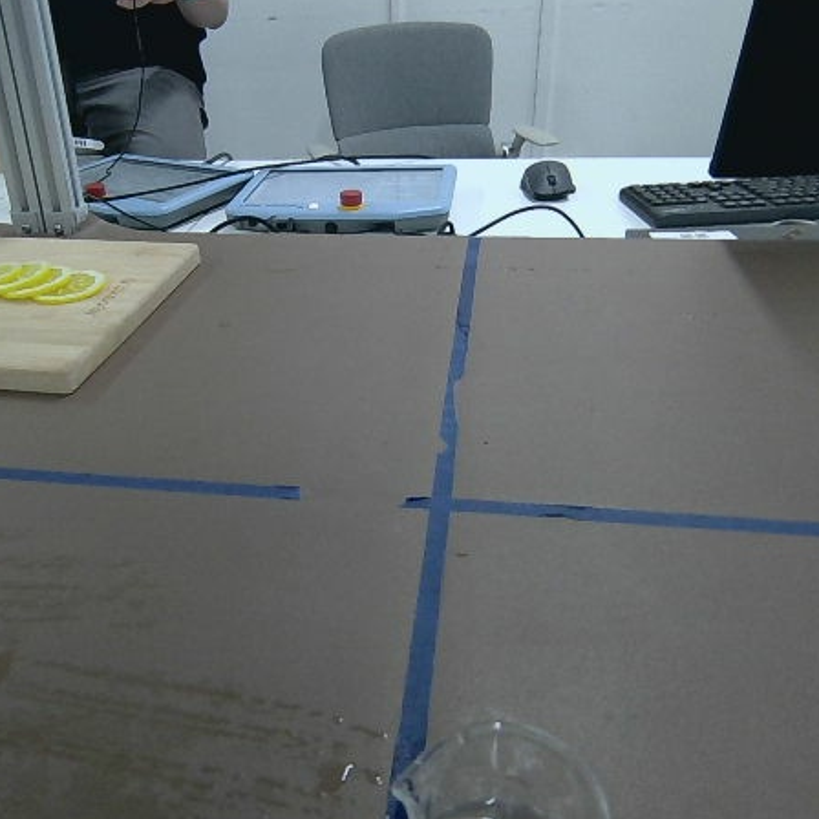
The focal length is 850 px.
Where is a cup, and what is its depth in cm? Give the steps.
Location: (501, 770)
Opposite edges: (403, 772), (591, 772)
Size in the image = 591 - 403 = 188 px
True size ~ 6.3 cm
Depth = focal length * true size / size in the image = 850 * 6.3 / 188 = 28.5 cm
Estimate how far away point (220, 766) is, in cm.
29.2
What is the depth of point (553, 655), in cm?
32.9
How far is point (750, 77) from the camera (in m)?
0.715
